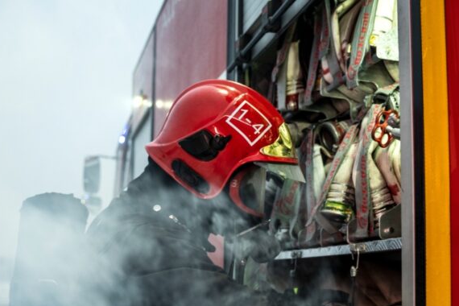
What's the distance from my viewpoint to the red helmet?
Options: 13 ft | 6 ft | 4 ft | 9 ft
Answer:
6 ft
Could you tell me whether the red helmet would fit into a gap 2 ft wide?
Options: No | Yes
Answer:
Yes
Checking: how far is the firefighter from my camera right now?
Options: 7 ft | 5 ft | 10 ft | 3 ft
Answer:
5 ft
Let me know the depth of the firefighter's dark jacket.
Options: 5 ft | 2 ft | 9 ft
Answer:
5 ft
